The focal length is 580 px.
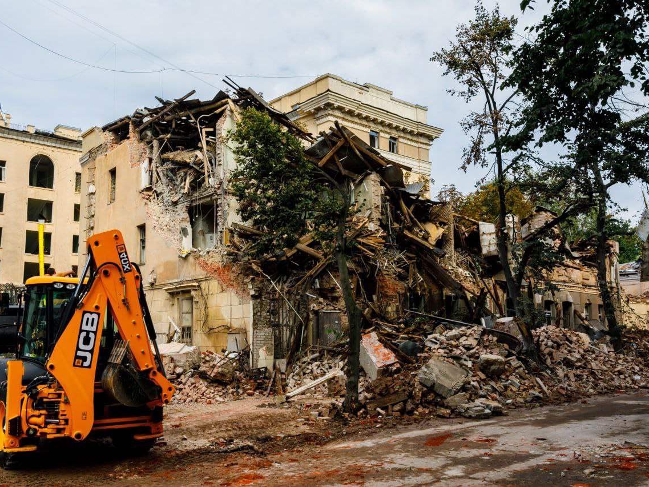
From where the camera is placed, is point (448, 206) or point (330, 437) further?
point (448, 206)

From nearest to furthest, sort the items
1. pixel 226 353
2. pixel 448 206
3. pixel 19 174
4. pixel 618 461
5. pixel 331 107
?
pixel 618 461 → pixel 226 353 → pixel 448 206 → pixel 331 107 → pixel 19 174

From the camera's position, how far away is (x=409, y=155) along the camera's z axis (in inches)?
1622

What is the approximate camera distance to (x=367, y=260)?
787 inches

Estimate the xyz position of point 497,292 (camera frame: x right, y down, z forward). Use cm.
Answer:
(755, 212, 2530)

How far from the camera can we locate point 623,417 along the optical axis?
464 inches

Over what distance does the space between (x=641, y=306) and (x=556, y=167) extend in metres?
25.9

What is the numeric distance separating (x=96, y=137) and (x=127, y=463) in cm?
2334

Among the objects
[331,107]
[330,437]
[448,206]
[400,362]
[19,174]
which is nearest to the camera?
[330,437]

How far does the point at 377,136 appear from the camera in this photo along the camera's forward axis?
1536 inches

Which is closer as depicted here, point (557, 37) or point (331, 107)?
point (557, 37)

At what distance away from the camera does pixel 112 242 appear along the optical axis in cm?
788

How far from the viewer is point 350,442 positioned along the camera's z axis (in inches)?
382

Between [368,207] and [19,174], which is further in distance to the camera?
[19,174]

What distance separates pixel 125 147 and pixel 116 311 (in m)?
19.4

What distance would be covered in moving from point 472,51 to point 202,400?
520 inches

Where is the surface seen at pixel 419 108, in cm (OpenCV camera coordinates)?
(703, -1000, 4302)

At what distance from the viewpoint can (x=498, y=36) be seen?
1758 centimetres

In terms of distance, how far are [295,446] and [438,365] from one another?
5.04 m

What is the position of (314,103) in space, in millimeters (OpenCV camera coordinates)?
(-612, -8828, 36404)

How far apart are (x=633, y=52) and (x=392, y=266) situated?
12294 mm

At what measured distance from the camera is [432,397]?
12795mm

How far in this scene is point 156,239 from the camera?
903 inches
